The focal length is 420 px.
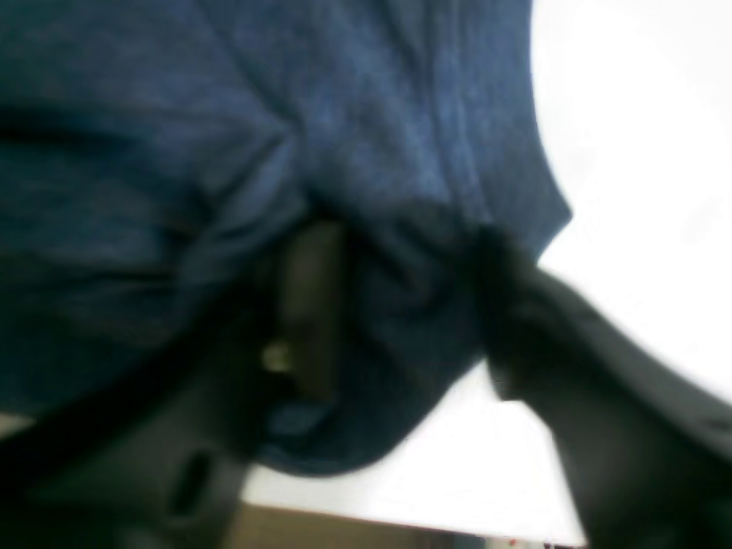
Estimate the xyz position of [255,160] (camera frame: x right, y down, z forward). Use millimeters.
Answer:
(-25, -27, 101)

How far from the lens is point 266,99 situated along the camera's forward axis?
0.10 metres

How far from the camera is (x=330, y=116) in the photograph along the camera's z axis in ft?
0.33

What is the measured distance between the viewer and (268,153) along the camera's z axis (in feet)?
0.33

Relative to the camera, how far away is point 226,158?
0.10 m

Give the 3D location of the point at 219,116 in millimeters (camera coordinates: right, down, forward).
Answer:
(-33, -36, 99)

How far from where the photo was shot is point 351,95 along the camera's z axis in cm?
9.9

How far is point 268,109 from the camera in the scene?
0.10 metres

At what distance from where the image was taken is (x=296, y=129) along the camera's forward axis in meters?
0.10

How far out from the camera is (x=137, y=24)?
3.73 inches

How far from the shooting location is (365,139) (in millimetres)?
100
